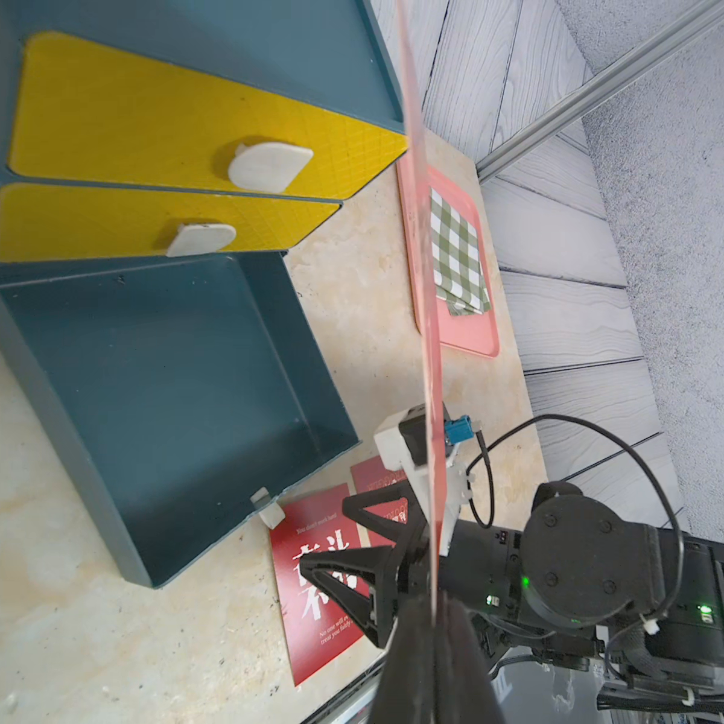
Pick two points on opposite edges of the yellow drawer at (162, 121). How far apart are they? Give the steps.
True span: about 17.9 cm
Edges: (17, 100), (398, 156)
Span in pixels = sqrt((398 - 17)^2 + (156 - 100)^2) = 385 px
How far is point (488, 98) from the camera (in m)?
0.731
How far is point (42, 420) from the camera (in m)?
0.252
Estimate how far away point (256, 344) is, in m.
0.380
